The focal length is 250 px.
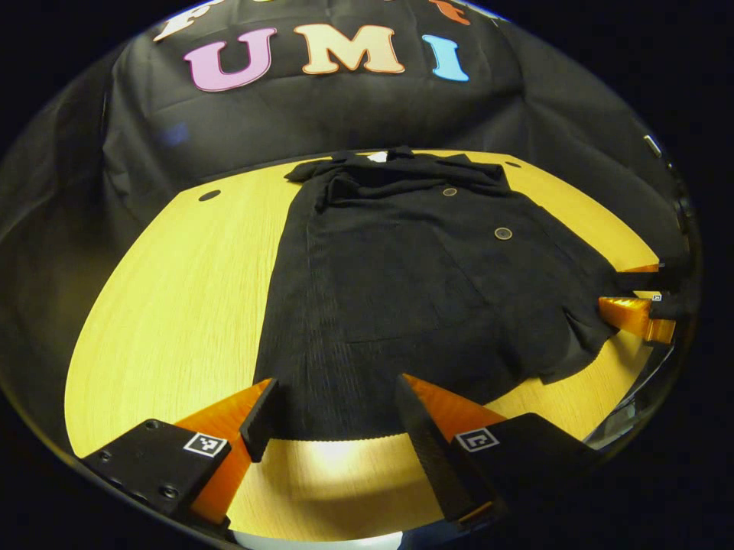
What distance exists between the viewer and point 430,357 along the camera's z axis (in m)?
0.143

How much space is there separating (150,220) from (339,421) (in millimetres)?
947

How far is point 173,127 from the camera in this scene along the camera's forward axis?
1.433 ft

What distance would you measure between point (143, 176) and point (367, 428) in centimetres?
96.3

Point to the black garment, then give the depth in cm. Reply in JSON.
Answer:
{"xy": [396, 291], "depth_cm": 18.5}

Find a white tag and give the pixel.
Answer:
(378,156)

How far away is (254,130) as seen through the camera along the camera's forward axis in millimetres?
568

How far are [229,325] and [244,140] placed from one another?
0.722m

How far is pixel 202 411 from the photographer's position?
0.245ft

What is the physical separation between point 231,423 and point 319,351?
81 millimetres

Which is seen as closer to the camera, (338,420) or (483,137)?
(338,420)

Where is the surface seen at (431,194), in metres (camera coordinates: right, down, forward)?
(0.089, -0.121, 0.299)

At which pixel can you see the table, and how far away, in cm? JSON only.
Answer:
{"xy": [167, 305], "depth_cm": 17.8}

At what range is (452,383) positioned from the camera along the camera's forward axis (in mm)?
129

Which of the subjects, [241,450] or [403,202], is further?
[403,202]

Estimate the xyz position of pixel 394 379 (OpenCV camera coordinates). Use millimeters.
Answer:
(19, 71, 134)

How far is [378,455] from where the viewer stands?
0.099 m

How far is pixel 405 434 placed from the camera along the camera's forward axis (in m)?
0.110

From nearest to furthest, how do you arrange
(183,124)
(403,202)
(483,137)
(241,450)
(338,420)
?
(241,450), (338,420), (403,202), (183,124), (483,137)

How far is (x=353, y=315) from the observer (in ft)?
0.555
